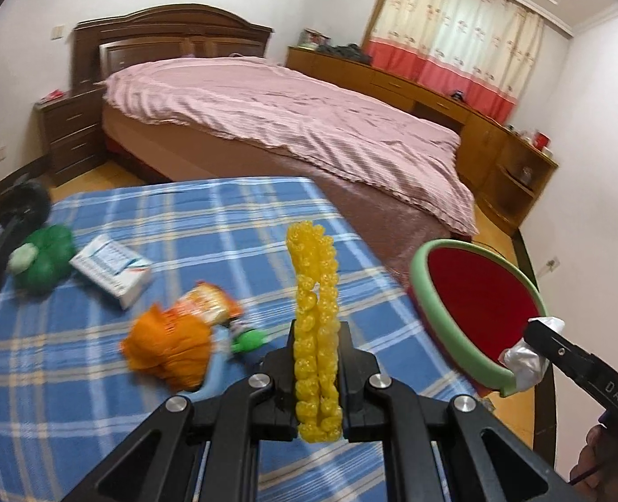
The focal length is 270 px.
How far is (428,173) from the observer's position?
73.9 cm

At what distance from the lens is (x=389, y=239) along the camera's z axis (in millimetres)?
756

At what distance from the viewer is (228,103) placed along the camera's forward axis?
96.2cm

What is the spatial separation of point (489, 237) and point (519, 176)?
75.6 centimetres

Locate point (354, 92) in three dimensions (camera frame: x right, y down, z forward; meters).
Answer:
(0.354, -1.309, 1.960)

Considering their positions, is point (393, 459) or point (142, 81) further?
point (142, 81)

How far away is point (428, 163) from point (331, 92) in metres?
1.210

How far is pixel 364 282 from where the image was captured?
303 millimetres

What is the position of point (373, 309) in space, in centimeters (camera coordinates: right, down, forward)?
(6.7, 6.1, 27.6)

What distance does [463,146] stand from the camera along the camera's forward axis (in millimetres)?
2378

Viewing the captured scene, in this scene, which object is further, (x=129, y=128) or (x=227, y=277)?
(x=129, y=128)

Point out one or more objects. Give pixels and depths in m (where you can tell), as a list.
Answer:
- blue plaid table [82,387]
- white box [113,271]: 0.209 m
- bin [420,293]: 0.278 m
- pink cover [305,115]
- green plush toy [44,258]
- orange snack wrapper [171,342]: 0.165 m

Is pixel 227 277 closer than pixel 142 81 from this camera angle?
Yes

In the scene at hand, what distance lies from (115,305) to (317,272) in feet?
0.716

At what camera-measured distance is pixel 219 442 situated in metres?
0.050

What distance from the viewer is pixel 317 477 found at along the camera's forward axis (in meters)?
0.143

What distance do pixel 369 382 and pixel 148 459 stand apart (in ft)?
0.219

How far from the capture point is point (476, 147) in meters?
2.270
